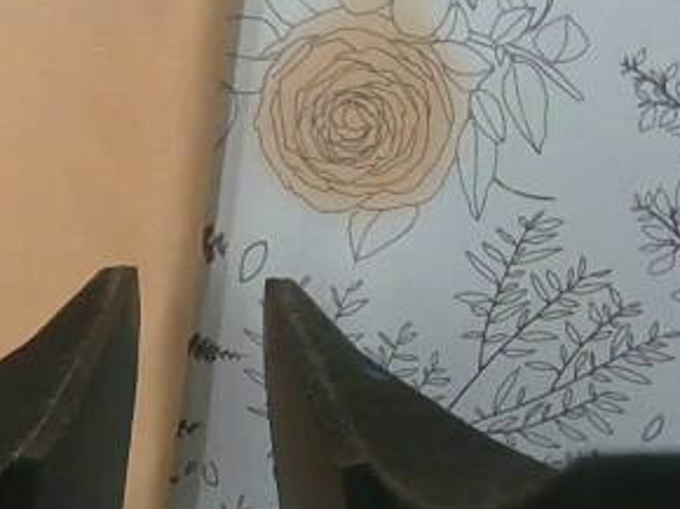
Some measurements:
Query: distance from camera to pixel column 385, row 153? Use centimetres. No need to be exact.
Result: It's roughly 19 centimetres from the lens.
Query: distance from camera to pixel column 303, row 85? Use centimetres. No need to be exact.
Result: It's roughly 18 centimetres from the lens.
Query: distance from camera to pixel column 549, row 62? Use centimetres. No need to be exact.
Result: It's roughly 18 centimetres from the lens.
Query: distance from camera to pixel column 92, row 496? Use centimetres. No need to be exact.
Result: It's roughly 8 centimetres from the lens.
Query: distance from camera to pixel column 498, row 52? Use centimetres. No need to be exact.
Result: It's roughly 18 centimetres from the lens.
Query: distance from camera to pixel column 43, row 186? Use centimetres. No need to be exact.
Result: It's roughly 18 centimetres from the lens.
